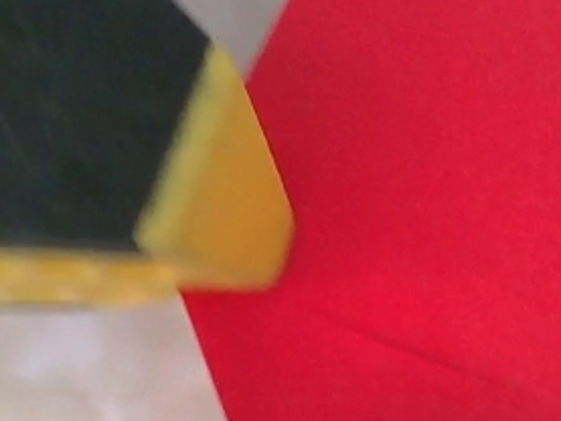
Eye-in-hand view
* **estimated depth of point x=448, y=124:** 19.1 centimetres
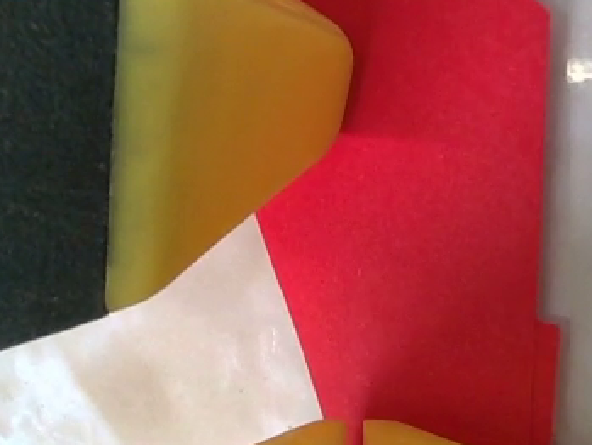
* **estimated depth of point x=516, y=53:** 7.7 centimetres
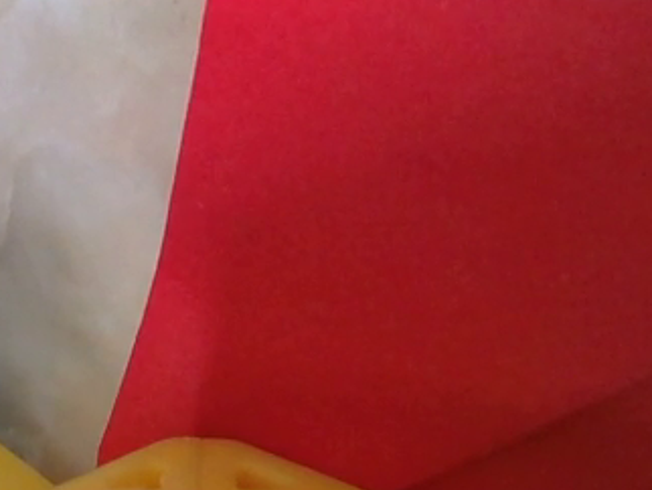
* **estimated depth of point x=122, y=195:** 8.9 centimetres
